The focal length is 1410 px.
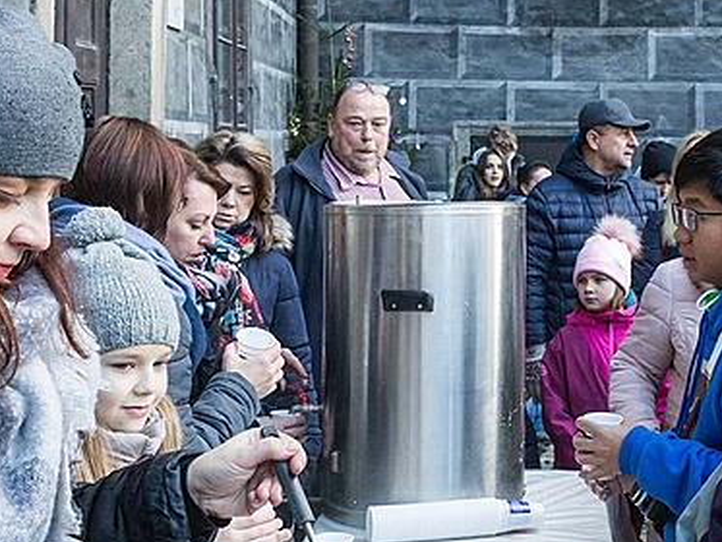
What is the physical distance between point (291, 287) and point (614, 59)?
18.2 feet

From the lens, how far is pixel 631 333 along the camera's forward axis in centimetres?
351

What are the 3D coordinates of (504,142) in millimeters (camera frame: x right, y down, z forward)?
(695, -619, 6829)

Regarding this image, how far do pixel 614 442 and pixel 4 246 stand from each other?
1.53m

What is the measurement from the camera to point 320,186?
15.3 ft

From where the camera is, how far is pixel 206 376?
3484 mm

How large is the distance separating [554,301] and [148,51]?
184 centimetres

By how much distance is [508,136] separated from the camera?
22.8 ft

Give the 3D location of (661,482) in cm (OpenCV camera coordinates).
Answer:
(52, 36, 238)

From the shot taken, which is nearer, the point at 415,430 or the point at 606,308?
the point at 415,430

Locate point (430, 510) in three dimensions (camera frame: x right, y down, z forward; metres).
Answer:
(0.14, 0.47, 2.77)

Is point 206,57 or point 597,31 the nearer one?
point 206,57

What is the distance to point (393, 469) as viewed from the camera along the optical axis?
9.28 ft

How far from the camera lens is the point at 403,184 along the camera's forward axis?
504cm

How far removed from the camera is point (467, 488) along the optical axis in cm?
286

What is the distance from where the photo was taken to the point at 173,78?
5899 millimetres

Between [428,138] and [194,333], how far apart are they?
626 cm

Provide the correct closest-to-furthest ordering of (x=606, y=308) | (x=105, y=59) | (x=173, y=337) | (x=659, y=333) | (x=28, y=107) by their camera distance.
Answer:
(x=28, y=107) < (x=173, y=337) < (x=659, y=333) < (x=606, y=308) < (x=105, y=59)

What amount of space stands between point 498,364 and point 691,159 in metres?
0.56

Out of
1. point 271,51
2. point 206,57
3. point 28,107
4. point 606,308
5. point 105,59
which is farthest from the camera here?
point 271,51

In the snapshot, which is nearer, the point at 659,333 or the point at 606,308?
the point at 659,333

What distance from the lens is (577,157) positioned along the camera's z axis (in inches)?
217

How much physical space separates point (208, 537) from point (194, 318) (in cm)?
160
